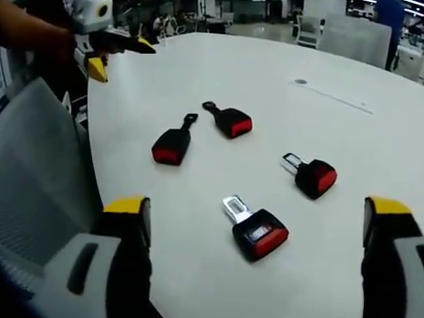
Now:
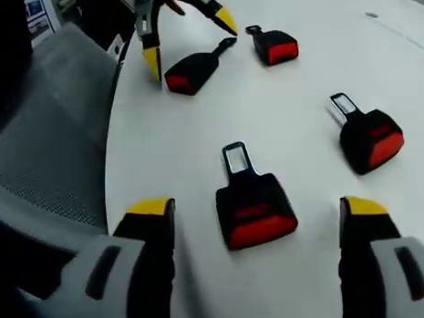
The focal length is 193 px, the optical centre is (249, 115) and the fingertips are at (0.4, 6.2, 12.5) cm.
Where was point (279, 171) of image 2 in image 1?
[263, 209]
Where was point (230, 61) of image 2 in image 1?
[199, 135]
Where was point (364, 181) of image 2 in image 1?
[317, 203]
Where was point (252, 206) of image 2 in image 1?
[260, 228]
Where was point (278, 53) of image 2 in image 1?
[238, 128]
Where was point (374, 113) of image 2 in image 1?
[314, 162]
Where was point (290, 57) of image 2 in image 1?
[246, 131]
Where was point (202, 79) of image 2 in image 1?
[183, 152]
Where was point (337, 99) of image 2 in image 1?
[288, 158]
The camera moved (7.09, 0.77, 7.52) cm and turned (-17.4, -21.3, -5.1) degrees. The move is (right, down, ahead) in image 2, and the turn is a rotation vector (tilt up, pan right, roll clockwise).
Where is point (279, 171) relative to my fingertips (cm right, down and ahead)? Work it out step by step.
In image 1: (263, 209)
Lens distortion: significant, but it mostly cancels in the depth
Corrected for the turn = (263, 209) rotated by (17.4, 21.3, 5.1) degrees = (330, 153)
Disparity in x = 330 - 279 = 51 px
Pixels from centre = 330 - 249 = 81 px
Depth = (focal length * move right - pixels from centre * move ahead) / disparity = (193 * 7.09 - 81 * 7.52) / 51 = (1368.37 - 609.12) / 51 = 759.25 / 51 = 14.9 cm
Right of the camera: about 2.4 cm
Down from the camera: about 4.5 cm
From the fingertips = (right, down, depth) - fingertips = (2.4, 4.5, 14.9) - (0.4, 6.2, 12.5) = (2.0, -1.7, 2.4) cm
Would the fingertips close on that exact spot? no
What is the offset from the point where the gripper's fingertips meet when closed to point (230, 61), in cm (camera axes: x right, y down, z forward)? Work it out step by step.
In image 1: (199, 135)
Lens distortion: small
Corrected for the turn = (199, 135) rotated by (17.4, 21.3, 5.1) degrees = (273, 74)
Disparity in x = 273 - 230 = 43 px
Pixels from centre = 273 - 249 = 24 px
Depth = (focal length * move right - pixels from centre * move ahead) / disparity = (193 * 7.09 - 24 * 7.52) / 43 = (1368.37 - 180.48) / 43 = 1187.89 / 43 = 27.6 cm
Right of the camera: about -2.9 cm
Down from the camera: about -8.0 cm
From the fingertips = (right, down, depth) - fingertips = (-2.9, -8.0, 27.6) - (0.4, 6.2, 12.5) = (-3.3, -14.2, 15.1) cm
Would the fingertips close on that exact spot? no
